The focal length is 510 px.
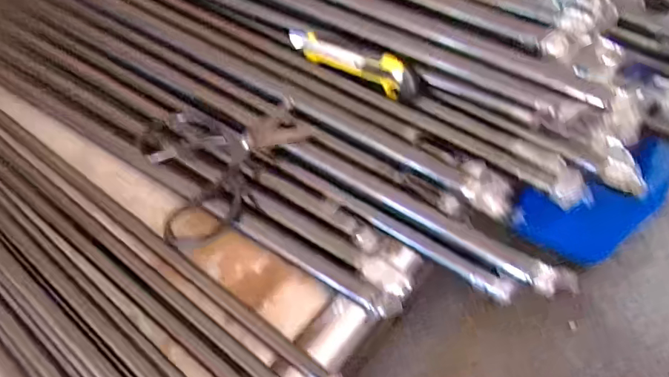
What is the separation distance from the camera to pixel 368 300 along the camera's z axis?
1.501 ft

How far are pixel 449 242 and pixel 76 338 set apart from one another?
0.344m

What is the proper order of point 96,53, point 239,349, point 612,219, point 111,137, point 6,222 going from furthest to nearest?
point 612,219, point 96,53, point 111,137, point 6,222, point 239,349

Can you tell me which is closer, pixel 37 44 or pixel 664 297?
pixel 37 44

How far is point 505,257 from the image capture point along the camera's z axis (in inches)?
18.08

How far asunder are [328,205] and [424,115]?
15.0 centimetres

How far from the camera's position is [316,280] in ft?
1.576

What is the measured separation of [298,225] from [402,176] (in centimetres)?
11.7

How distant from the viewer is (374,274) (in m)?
0.467

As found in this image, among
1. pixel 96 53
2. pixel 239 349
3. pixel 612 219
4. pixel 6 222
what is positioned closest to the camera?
pixel 239 349

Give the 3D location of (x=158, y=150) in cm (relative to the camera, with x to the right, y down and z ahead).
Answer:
(-18.6, -4.0, 53.4)

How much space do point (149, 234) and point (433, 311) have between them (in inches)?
34.44

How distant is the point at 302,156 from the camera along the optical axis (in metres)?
0.526

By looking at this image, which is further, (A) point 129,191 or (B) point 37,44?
(B) point 37,44

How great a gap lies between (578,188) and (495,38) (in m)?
0.171

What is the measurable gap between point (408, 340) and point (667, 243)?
745 millimetres

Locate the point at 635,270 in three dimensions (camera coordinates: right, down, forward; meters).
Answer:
(0.798, 0.217, 1.338)

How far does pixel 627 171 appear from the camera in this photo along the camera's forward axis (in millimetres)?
502

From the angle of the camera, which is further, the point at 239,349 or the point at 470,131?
the point at 470,131

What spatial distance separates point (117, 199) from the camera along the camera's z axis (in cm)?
52.1

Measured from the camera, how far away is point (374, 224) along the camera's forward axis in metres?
0.502

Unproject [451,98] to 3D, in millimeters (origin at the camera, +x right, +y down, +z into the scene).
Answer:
(125, -96, 541)

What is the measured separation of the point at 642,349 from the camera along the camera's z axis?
1.255 m
